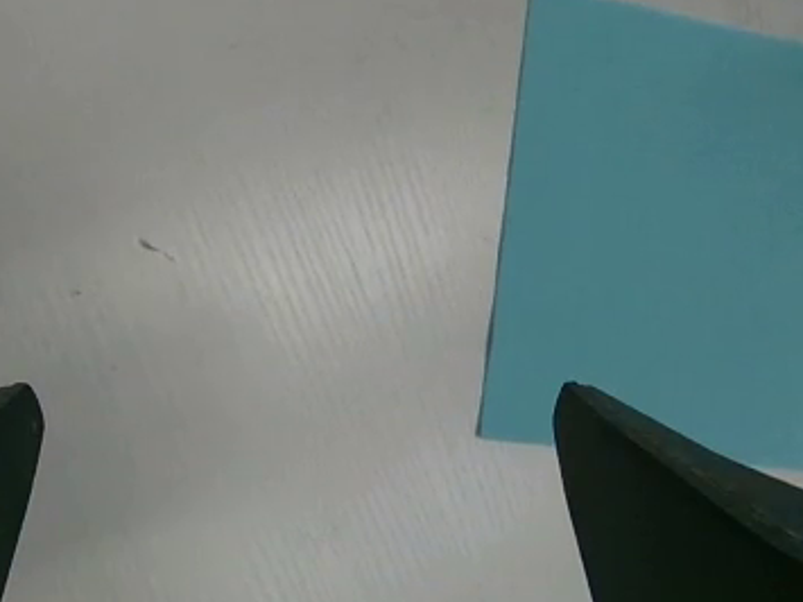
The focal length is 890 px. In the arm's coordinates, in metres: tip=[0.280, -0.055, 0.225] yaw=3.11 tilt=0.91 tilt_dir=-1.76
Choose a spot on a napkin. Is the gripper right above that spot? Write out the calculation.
Napkin: at (693, 229)
Where the gripper would land: (193, 348)
Gap right in the image ≈ 0.229 m
Gap up in the image ≈ 0.052 m
Image right, in the arm's axes = (cos(yaw), sin(yaw)) = (cos(3.11), sin(3.11)) = (-1.000, 0.032)
Image up, in the arm's axes = (-sin(yaw), cos(yaw)) = (-0.032, -1.000)
Move = gap right · image right + gap up · image up = 0.229 · (-1.000, 0.032) + 0.052 · (-0.032, -1.000) = (-0.231, -0.045) m
Goal = tip + move = (0.280, -0.055) + (-0.231, -0.045) = (0.049, -0.100) m
Length of the move = √((-0.231)² + (-0.045)²) = 0.235 m
Lined up (within 0.02 m)? 0.235 ≥ 0.02, so no
